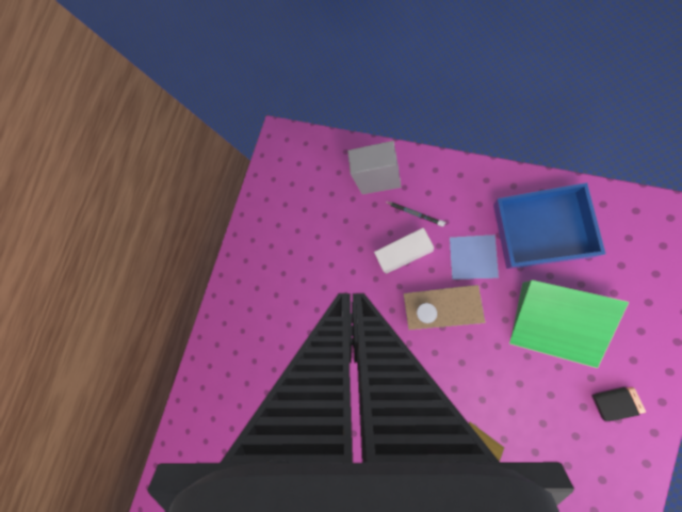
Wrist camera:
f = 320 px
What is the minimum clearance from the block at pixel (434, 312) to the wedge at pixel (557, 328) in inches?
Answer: 1.4
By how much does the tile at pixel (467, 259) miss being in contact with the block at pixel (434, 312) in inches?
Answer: 0.4
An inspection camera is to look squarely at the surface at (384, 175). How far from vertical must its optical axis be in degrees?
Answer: 90
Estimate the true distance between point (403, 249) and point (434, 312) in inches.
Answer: 3.5
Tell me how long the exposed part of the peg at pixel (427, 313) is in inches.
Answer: 0.7
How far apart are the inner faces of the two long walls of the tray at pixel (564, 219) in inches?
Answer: 3.1
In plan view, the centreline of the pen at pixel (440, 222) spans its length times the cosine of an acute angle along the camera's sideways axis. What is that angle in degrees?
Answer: 26
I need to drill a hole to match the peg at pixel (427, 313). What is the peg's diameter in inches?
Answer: 0.9
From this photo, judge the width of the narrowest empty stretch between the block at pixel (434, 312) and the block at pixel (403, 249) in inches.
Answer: 1.4
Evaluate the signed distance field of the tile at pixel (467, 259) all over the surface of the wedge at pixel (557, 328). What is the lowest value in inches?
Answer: 1.1
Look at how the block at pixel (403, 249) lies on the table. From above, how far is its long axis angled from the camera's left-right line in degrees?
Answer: 24
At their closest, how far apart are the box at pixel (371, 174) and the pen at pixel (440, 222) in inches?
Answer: 0.7
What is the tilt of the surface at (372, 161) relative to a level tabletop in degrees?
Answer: 0
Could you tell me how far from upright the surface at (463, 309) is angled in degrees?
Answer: 90
